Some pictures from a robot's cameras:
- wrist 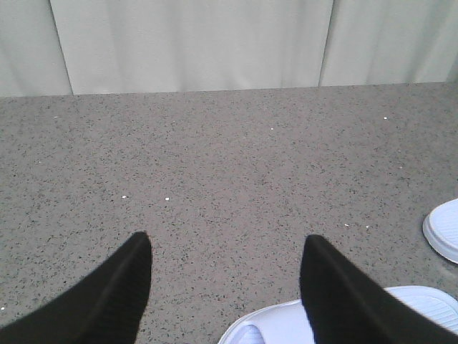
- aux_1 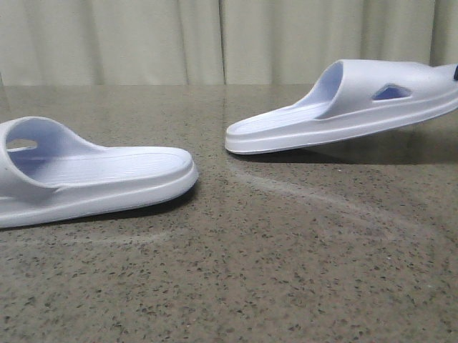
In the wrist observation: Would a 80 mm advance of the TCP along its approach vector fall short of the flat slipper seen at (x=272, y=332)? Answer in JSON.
{"answer": true}

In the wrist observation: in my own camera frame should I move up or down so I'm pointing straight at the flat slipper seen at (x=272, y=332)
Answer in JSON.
{"answer": "down"}

